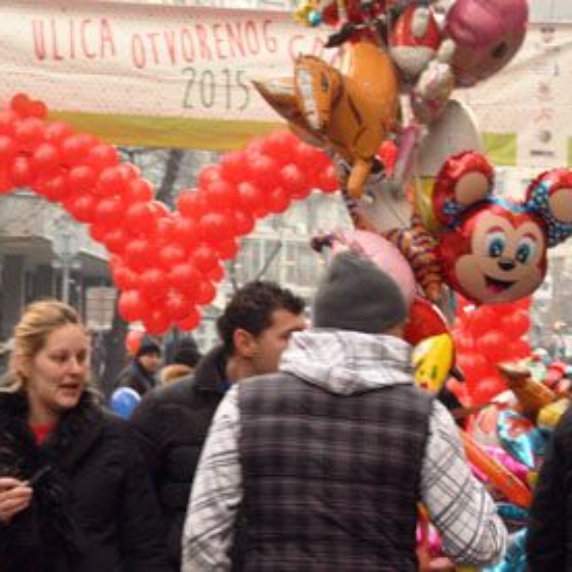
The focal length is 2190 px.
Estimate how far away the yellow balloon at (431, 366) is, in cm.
894.5
